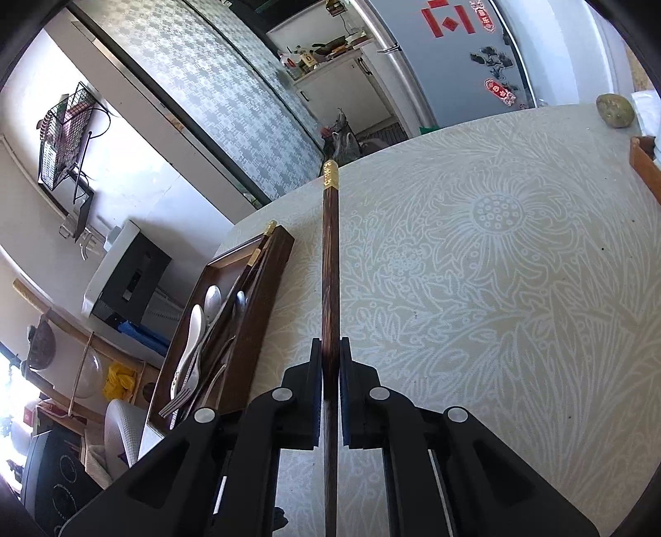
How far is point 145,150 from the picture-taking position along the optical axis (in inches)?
20.40

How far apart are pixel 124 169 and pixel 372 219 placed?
825mm

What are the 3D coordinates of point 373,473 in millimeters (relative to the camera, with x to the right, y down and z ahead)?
(26, 115, 116)

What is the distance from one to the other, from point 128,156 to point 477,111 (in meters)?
1.088

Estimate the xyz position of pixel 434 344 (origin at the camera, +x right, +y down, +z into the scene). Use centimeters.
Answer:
(6.6, 4.1, 14.6)

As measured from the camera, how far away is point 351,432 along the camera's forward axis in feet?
0.221

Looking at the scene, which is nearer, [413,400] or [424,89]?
[413,400]

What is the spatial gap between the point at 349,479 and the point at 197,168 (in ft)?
2.722

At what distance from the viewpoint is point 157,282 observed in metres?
0.846

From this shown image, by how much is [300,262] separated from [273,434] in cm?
22.9

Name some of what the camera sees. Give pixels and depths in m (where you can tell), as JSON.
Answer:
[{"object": "stone", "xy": [615, 109]}, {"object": "wooden box", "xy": [644, 165]}, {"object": "chopstick", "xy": [330, 256], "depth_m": 0.119}]

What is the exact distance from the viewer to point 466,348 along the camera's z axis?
0.433 ft

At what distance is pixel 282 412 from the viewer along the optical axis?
0.242ft

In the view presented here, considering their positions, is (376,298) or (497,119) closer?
(376,298)

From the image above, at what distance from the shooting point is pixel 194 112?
721mm

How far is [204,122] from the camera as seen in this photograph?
2.500 feet

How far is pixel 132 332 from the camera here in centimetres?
82.1

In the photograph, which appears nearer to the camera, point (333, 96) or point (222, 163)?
point (222, 163)
